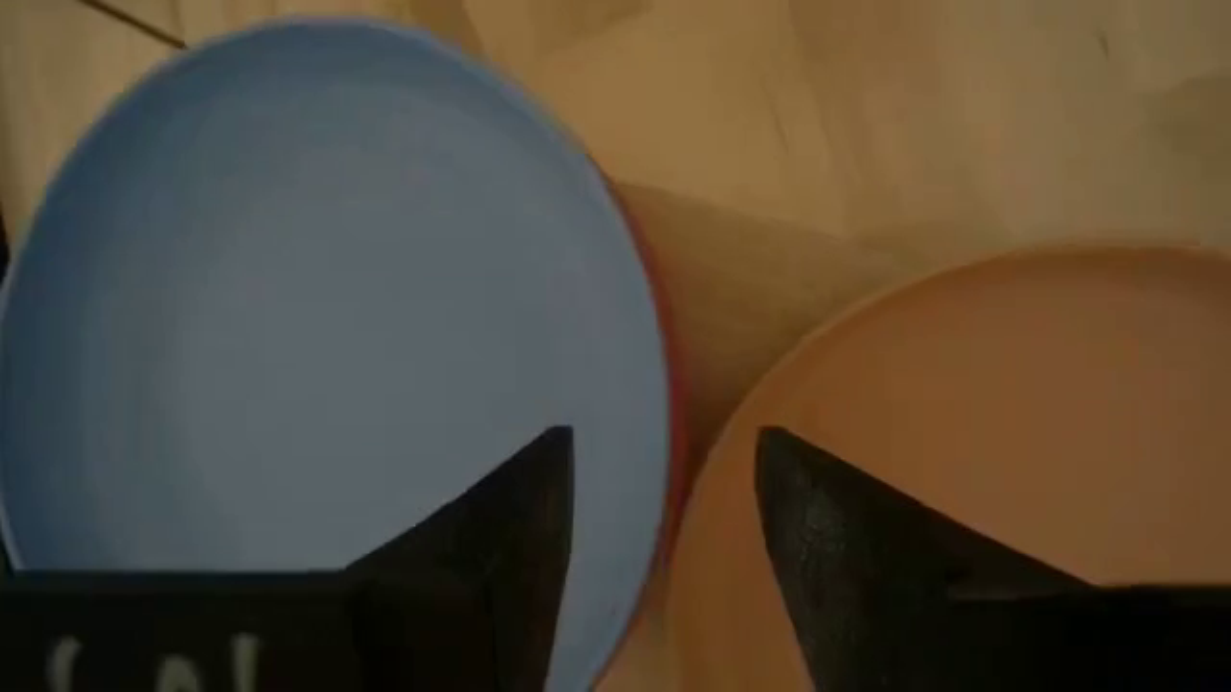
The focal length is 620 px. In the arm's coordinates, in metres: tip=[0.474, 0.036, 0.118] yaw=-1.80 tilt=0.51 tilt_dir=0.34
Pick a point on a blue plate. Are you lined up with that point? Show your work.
Blue plate: at (331, 296)
Going straight down, the gripper lands at: (720, 440)
Error right in the image ≈ -0.108 m
Error up in the image ≈ 0.041 m
Image right, in the arm's axes = (cos(yaw), sin(yaw)) = (cos(-1.80), sin(-1.80)) = (-0.227, -0.974)
Image up, in the arm's axes = (-sin(yaw), cos(yaw)) = (0.974, -0.227)
Move = error right × image right + error up × image up = -0.108 × (-0.227, -0.974) + 0.041 × (0.974, -0.227) = (0.064, 0.096) m
New position = tip + move = (0.474, 0.036) + (0.064, 0.096) = (0.538, 0.132) m
Distance to move = √(0.064² + 0.096²) = 0.115 m
Lined up (within 0.02 m)? 0.115 ≥ 0.02, so no
